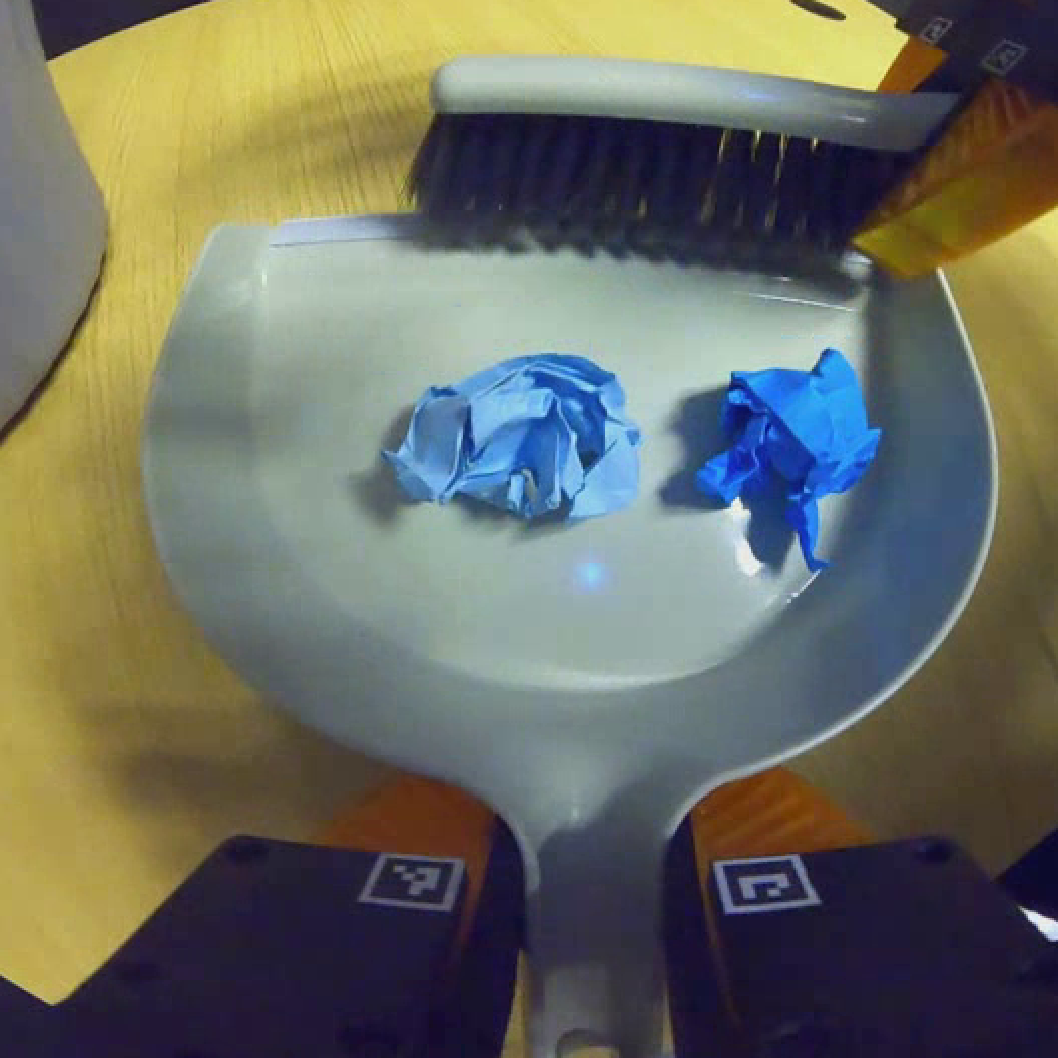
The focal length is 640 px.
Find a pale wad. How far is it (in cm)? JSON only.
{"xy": [515, 437], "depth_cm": 15.0}
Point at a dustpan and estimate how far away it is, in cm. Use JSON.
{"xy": [570, 606], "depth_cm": 15.0}
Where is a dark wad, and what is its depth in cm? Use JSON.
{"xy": [790, 433], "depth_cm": 14.9}
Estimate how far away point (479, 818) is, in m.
0.100
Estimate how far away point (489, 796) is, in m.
0.105
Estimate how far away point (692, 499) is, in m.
0.158
